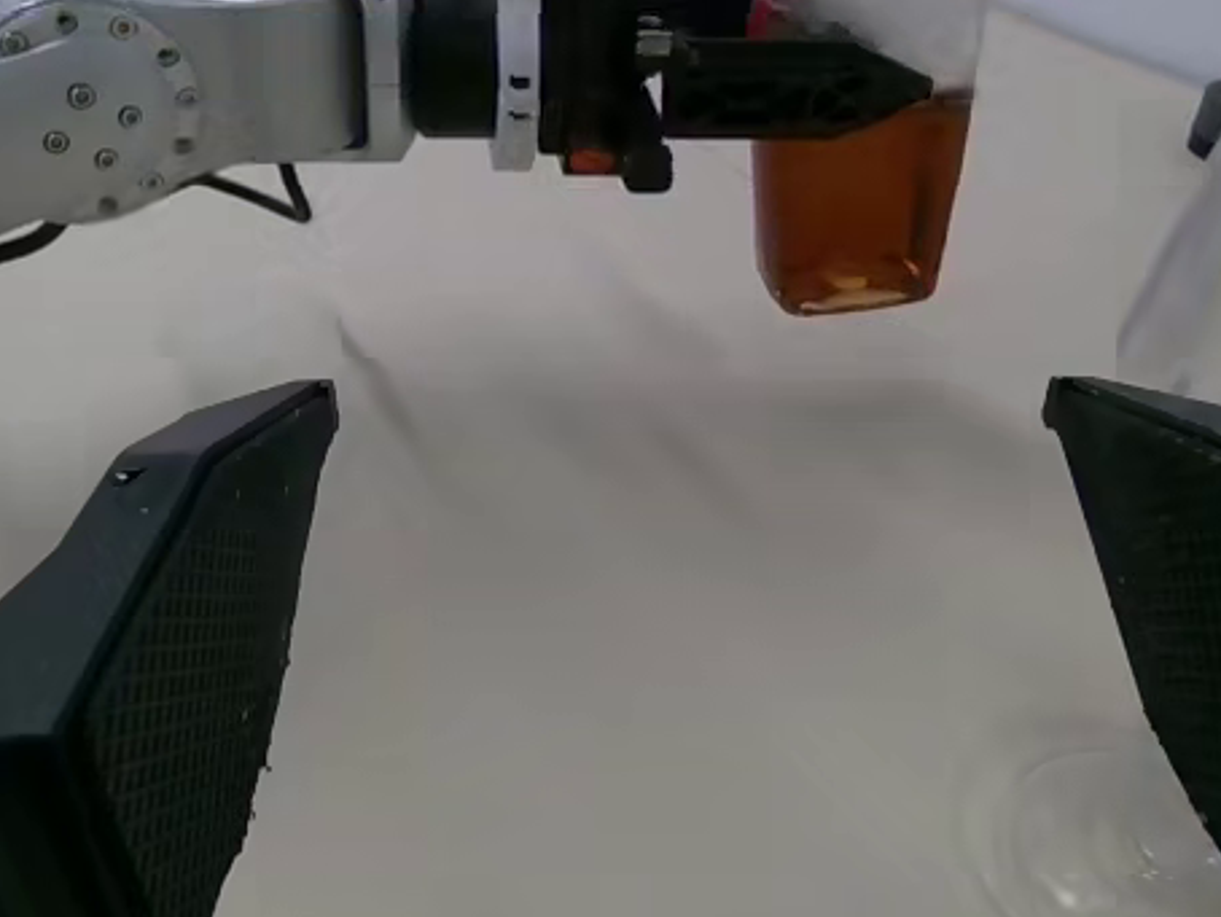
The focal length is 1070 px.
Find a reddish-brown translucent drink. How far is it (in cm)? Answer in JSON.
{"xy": [859, 203], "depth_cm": 28.7}
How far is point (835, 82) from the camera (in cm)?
25.5
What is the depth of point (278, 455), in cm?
8.7
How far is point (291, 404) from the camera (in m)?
0.096
